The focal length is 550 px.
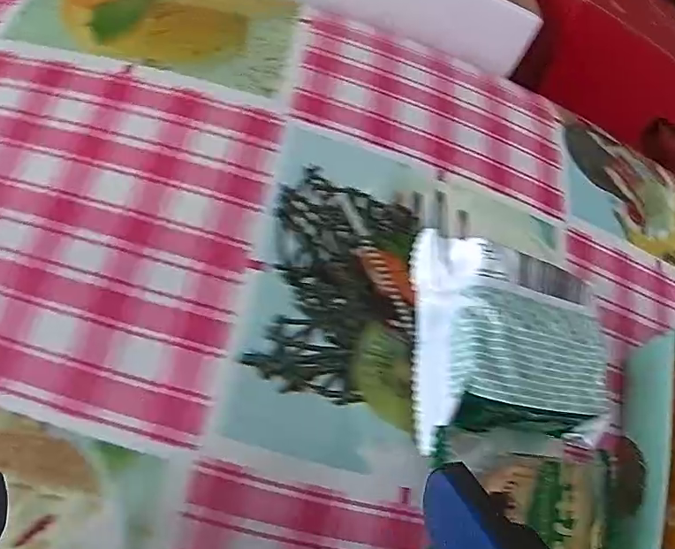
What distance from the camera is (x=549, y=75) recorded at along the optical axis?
1.039ft

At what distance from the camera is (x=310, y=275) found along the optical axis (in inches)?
6.83

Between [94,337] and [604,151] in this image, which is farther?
[604,151]

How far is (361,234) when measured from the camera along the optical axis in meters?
0.187

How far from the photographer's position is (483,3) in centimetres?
24.8

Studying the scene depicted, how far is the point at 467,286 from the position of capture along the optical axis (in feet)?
0.529

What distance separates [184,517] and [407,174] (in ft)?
0.466

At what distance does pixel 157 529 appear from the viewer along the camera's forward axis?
4.83 inches

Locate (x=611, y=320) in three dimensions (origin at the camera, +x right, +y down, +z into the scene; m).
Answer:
(0.118, 0.017, 0.210)

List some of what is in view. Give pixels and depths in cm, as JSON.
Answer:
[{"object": "green-and-silver snack packet", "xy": [515, 347], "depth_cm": 15.6}, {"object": "checked tablecloth", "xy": [56, 206], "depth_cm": 15.5}]

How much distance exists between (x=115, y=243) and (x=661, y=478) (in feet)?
0.642

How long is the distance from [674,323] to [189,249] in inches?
8.61

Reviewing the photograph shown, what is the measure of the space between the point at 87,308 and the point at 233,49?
0.121 meters

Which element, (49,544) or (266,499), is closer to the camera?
(49,544)

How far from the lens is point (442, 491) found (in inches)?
4.29

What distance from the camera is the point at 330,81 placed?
0.210 metres

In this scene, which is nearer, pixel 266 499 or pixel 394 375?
pixel 266 499

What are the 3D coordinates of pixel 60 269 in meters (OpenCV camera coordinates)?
(-0.081, -0.002, 0.146)
